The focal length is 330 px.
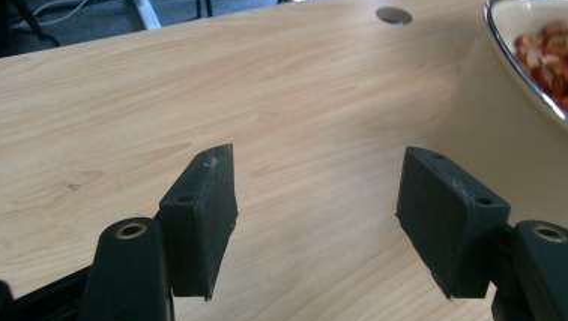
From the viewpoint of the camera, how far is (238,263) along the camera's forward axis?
0.22 m

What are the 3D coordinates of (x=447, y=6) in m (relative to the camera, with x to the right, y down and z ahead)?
(0.235, -0.222, 0.464)

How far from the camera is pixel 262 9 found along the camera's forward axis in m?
0.43

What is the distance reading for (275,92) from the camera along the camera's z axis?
1.077ft

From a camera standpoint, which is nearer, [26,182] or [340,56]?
[26,182]

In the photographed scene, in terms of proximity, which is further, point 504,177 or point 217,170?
point 504,177

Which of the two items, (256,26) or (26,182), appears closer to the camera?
(26,182)

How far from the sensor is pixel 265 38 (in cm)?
38.9

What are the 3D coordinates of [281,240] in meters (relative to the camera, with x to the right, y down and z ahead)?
(-0.002, 0.057, 0.230)

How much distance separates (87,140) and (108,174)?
4.6 cm

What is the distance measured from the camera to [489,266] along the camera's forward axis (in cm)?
7.4

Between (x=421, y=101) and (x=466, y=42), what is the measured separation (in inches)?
5.77

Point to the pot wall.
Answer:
(496,138)

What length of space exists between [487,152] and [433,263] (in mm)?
122

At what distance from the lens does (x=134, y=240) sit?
0.212 feet

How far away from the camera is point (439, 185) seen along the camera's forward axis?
83mm

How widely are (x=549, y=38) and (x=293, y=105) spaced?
19.7cm

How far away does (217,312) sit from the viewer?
19.9 cm
